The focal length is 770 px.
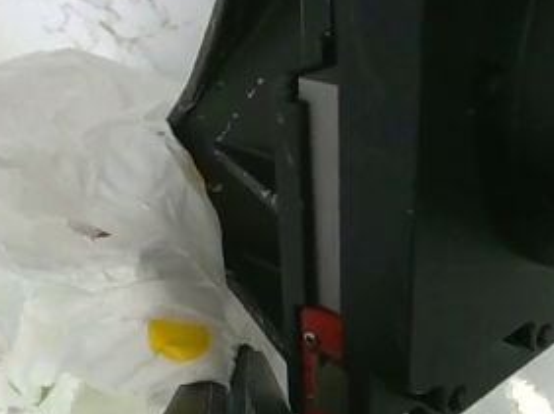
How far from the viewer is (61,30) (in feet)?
1.440

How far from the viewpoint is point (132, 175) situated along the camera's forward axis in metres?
0.162

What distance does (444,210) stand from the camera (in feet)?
0.272

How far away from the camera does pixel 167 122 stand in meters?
0.160

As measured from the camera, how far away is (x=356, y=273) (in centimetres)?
8.9

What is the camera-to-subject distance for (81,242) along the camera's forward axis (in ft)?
0.541

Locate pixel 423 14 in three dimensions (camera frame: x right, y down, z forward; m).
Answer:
(0.013, -0.017, 0.072)

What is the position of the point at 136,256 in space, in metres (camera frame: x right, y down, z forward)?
(-0.030, 0.011, 0.161)

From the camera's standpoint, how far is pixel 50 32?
0.439 metres

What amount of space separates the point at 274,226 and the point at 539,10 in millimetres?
70

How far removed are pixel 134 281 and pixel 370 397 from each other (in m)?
0.079

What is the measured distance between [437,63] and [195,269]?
0.093 metres

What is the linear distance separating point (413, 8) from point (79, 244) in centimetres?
11.1

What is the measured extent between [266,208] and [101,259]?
46 millimetres

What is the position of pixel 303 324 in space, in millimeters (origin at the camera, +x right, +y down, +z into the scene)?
(3, 16, 101)

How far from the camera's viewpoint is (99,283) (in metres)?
0.163

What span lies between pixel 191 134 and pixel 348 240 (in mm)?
73

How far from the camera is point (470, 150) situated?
82 mm
